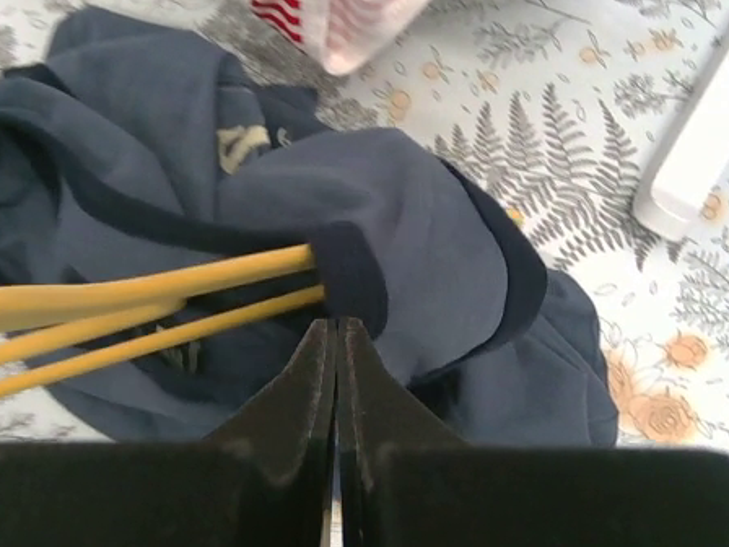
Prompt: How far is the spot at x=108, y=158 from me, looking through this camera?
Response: Approx. 28.3 centimeters.

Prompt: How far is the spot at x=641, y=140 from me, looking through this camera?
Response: Approx. 35.7 centimeters.

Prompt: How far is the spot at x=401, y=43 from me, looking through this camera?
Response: Approx. 36.1 centimeters.

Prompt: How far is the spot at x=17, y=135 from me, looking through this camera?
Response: Approx. 31.6 centimeters.

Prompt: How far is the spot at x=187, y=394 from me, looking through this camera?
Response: Approx. 29.4 centimeters.

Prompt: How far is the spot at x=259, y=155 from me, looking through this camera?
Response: Approx. 29.3 centimeters.

